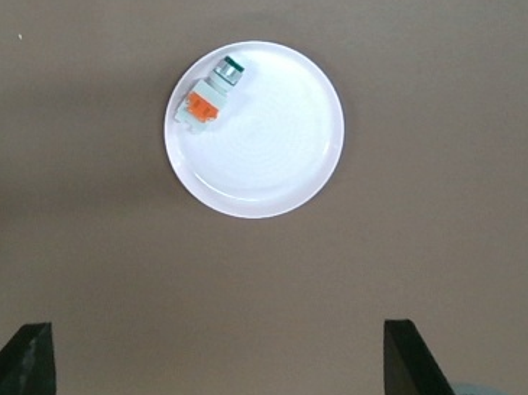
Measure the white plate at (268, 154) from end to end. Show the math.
Actual size ≈ 18.5 cm
Edges: (191, 192), (317, 66)
Size in the image = √((317 − 191)² + (192 − 66)²) = 178 px
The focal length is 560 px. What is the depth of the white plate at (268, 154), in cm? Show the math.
Depth = focal length × actual size / size in the image = 560 × 18.5 / 178 = 58.2 cm
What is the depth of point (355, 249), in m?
0.62
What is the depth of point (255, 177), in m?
0.60
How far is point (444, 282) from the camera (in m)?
0.63
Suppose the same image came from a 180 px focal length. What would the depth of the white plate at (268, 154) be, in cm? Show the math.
Depth = focal length × actual size / size in the image = 180 × 18.5 / 178 = 18.7 cm
